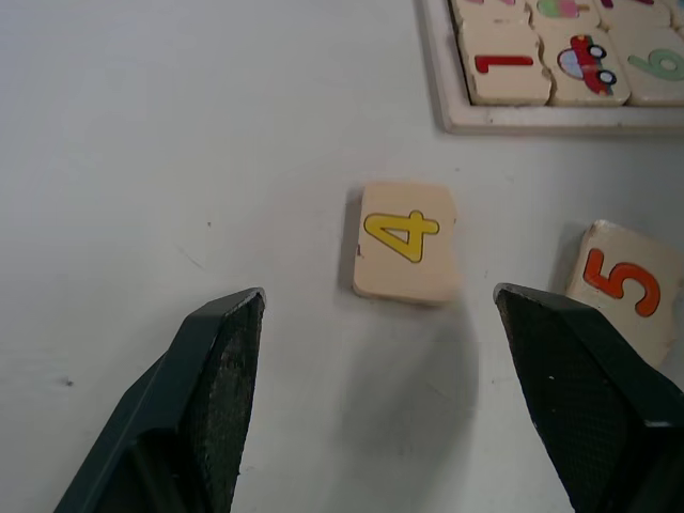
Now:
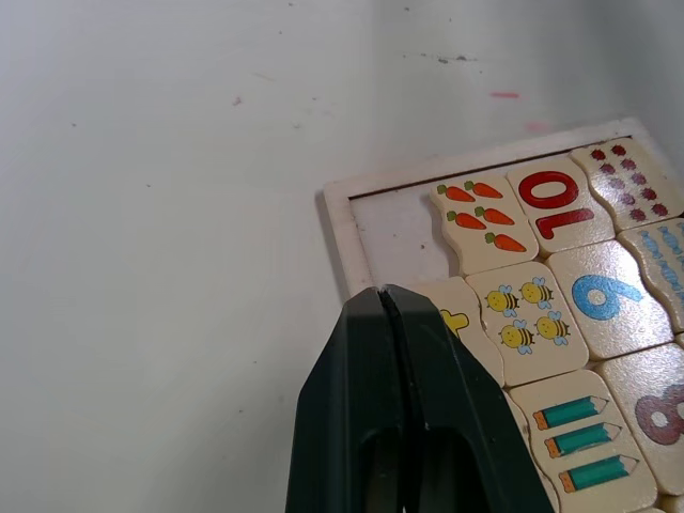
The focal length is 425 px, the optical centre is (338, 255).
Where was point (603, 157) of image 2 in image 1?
out of view
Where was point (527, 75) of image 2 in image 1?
out of view
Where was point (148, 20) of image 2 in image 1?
out of view
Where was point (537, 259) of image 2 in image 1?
out of view
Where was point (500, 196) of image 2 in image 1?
out of view
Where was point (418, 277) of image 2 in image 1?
out of view
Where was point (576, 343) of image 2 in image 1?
out of view
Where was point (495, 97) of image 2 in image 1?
out of view
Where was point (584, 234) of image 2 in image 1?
out of view
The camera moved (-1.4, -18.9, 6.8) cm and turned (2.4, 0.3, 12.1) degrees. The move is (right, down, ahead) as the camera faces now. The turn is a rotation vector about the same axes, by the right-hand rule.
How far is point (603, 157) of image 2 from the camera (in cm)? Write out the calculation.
In image 1: out of view, so can't triangulate
Depth: about 15.4 cm
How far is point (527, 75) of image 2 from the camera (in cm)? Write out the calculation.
In image 1: out of view, so can't triangulate
Depth: about 17.9 cm
